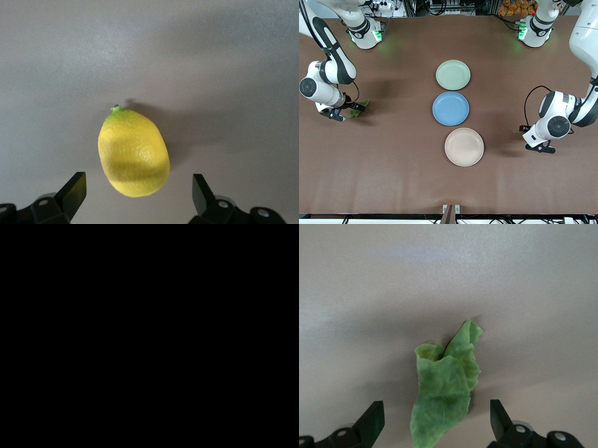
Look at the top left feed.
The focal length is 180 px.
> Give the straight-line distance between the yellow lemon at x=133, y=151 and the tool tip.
1.4 inches
